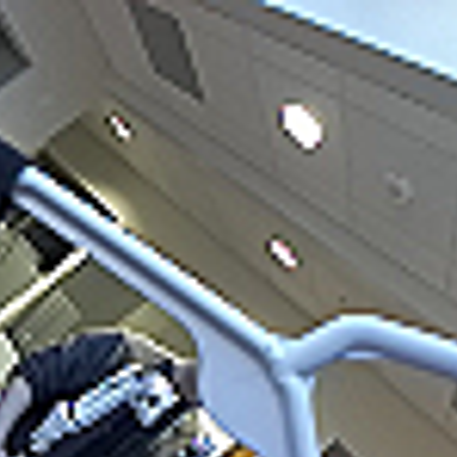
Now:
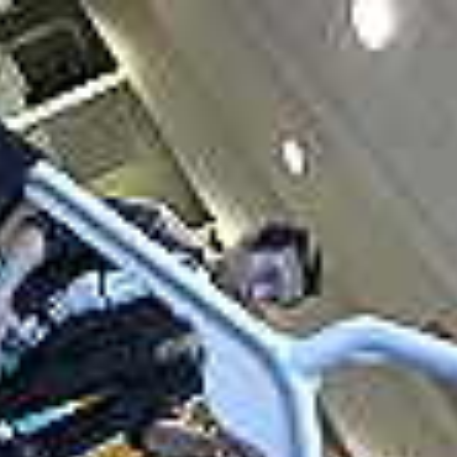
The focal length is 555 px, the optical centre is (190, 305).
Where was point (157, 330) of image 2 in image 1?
[134, 437]
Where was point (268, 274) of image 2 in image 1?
hidden
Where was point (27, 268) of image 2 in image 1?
[16, 413]
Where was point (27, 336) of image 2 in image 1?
out of view
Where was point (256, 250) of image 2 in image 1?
hidden
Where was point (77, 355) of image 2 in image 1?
out of view
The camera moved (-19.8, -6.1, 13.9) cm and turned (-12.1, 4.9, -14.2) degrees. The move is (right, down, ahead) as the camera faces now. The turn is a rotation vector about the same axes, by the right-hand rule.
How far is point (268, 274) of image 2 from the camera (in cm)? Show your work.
Same point in image 1: hidden, so can't triangulate
Depth by eye ≈ 120.3 cm
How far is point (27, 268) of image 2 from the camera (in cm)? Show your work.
Same point in image 1: (16, 413)
Lens distortion: small
Without the rotation = (16, 413) rotated by (12.1, -4.9, 14.2) degrees = (-43, 244)
Shift in x = -43 - 27 = -70 px
Pixels from centre = -43 - 190 = -233 px
Depth = (focal length * move right - pixels from centre * move ahead) / shift = (555 * (-19.8) - (-233) * 13.9) / (-70) = (-10989 - (-3238.7)) / (-70) = -7750.3 / (-70) = 110.7 cm
